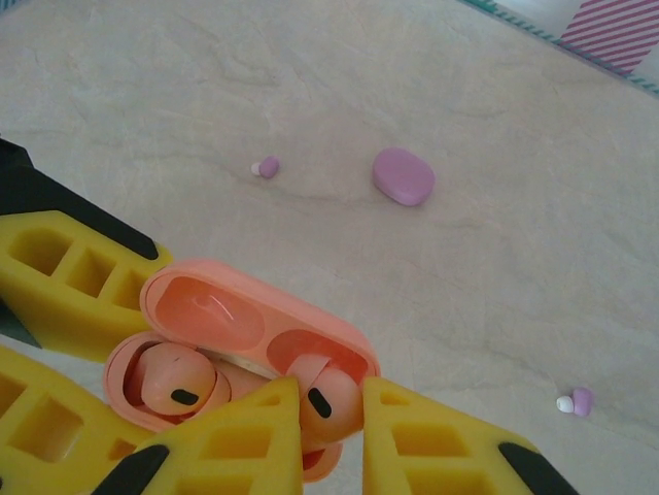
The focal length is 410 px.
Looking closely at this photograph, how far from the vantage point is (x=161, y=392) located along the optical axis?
0.085 meters

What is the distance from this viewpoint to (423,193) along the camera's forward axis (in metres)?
0.362

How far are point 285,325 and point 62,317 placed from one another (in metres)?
0.053

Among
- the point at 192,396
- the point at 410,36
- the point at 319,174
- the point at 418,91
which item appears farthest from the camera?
the point at 410,36

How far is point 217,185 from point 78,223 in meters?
0.301

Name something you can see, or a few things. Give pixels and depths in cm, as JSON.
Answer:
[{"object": "mid counter", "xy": [463, 124], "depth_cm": 41.9}, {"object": "glossy orange-pink plastic charging case", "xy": [207, 310], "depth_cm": 9.6}]

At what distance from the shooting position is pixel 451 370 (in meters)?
0.325

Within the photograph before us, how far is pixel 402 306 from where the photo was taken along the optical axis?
1.133ft

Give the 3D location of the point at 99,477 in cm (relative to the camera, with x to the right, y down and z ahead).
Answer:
(-4.6, 4.6, 8.1)

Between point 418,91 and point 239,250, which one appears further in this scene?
point 418,91

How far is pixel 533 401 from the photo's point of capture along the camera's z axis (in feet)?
1.037

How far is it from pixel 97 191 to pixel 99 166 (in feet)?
0.093

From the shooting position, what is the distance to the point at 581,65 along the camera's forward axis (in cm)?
45.0

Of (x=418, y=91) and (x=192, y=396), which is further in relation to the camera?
(x=418, y=91)

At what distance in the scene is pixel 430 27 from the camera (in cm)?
47.4

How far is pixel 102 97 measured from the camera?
43.3 cm

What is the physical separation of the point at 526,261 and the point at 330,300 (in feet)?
0.591

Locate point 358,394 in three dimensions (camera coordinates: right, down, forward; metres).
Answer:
(0.007, 0.032, 0.088)
